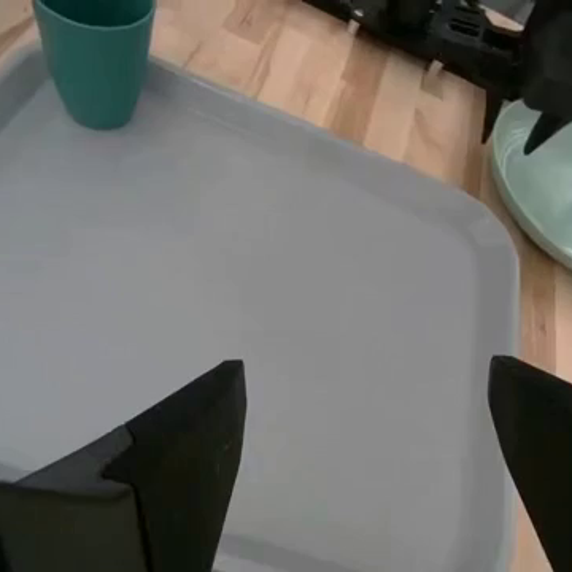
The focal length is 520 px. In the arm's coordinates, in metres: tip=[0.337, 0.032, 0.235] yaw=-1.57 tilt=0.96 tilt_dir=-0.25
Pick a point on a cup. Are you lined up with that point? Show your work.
Cup: pixel (94, 30)
Where the gripper would land if lowered straight down: (203, 531)
Gap right in the picture ~ -0.119 m
Gap up in the picture ~ 0.274 m
Picture right, in the arm's axes = (cos(yaw), sin(yaw)) = (cos(-1.57), sin(-1.57)) = (0.001, -1.000)
Picture up, in the arm's axes = (-sin(yaw), cos(yaw)) = (1.000, 0.001)
Move = gap right * picture right + gap up * picture up = -0.119 * (0.001, -1.000) + 0.274 * (1.000, 0.001) = (0.274, 0.119) m
New position = tip + move = (0.337, 0.032) + (0.274, 0.119) = (0.611, 0.151) m
Distance to move = sqrt(0.274**2 + 0.119**2) = 0.299 m
Lined up (within 0.02 m)? 0.299 >= 0.02, so no
